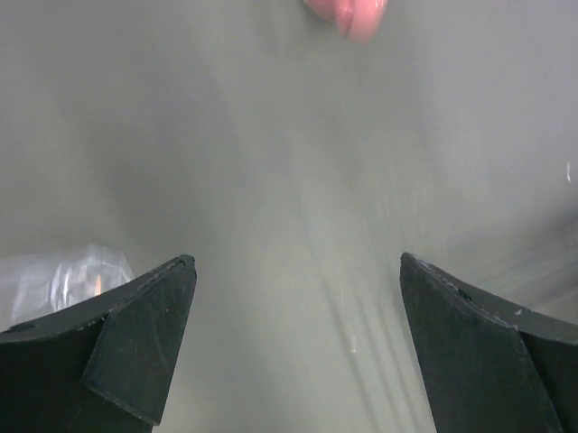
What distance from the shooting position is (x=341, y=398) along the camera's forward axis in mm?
334

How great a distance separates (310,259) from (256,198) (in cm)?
7.3

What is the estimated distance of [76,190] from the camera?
0.285 metres

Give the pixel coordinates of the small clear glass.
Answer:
(63, 275)

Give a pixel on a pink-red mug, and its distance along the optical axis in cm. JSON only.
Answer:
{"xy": [348, 14], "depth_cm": 27.6}

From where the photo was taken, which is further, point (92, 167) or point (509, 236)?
point (509, 236)

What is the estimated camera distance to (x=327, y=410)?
0.334 m

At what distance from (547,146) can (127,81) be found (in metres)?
0.391

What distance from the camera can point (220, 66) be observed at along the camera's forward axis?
0.962 feet

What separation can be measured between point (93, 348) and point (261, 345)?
25.7cm

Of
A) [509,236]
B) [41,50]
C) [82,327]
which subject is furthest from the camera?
[509,236]

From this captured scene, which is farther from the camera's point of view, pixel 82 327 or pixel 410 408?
pixel 410 408

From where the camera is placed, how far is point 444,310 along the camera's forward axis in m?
0.103

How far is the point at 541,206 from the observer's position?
0.348 meters

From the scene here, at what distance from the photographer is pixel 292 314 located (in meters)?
0.320

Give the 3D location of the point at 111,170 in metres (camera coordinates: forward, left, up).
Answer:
(0.288, 0.150, 0.038)

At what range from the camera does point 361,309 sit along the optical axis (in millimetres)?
330

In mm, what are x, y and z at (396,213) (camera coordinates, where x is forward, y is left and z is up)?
(326, -96, 3)

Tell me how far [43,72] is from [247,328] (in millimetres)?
268
